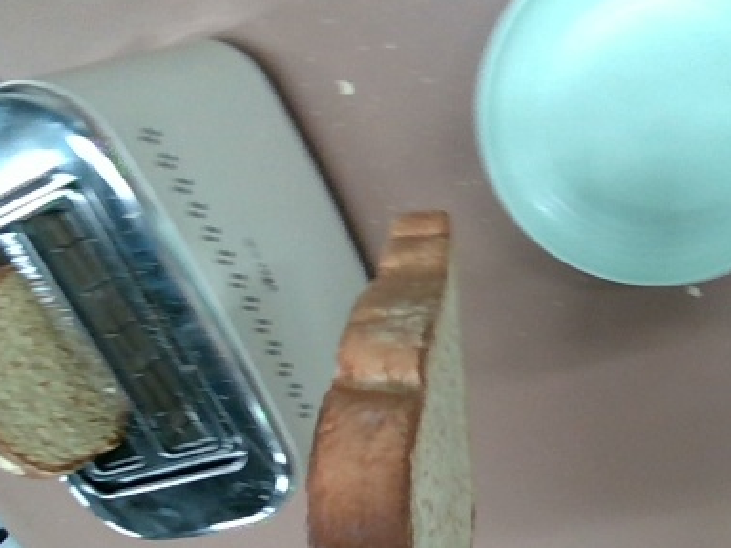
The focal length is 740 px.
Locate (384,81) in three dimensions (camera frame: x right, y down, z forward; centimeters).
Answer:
(1.3, -11.8, 46.2)

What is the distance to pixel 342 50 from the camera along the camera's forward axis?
0.463m

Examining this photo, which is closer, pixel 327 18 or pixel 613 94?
pixel 613 94

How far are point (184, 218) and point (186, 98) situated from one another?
0.244ft

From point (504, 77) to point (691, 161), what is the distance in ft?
0.385

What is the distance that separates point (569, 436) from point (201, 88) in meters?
0.338

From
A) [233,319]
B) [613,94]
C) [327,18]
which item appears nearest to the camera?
[233,319]

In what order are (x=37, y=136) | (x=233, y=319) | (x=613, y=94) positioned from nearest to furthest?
(x=37, y=136) < (x=233, y=319) < (x=613, y=94)

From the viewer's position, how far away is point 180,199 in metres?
0.361

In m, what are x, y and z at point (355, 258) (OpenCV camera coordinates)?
(-0.005, -0.010, 0.497)

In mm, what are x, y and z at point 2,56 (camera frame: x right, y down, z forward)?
(-251, -151, 548)

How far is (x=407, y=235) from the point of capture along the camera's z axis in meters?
0.173

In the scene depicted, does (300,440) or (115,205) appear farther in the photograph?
(300,440)

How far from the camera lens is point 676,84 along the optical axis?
39.8cm

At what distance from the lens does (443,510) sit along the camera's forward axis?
158 mm

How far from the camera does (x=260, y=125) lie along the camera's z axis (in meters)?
0.440

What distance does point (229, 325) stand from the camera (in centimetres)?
36.4

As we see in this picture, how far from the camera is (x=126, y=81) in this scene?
1.223 feet

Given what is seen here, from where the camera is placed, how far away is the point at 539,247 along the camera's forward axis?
18.58 inches

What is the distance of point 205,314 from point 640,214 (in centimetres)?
25.8

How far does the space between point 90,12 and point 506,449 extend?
41.6 cm

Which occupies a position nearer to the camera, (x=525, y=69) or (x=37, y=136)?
(x=37, y=136)

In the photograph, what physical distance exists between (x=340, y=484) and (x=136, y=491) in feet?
1.092
